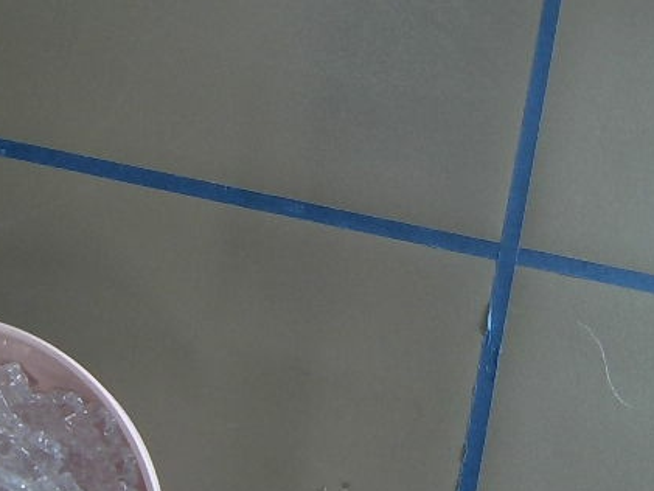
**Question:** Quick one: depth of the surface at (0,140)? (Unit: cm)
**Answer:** Roughly 40.8 centimeters.

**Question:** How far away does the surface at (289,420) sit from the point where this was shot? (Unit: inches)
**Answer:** 15.1 inches, roughly.

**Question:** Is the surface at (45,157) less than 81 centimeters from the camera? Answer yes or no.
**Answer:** Yes

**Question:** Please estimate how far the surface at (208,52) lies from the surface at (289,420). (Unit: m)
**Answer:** That's roughly 0.215 meters.

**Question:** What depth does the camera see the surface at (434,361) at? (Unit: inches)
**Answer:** The camera is 15.3 inches from the surface at (434,361).

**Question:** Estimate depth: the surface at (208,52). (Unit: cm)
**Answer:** I'd say 41.8 centimeters.

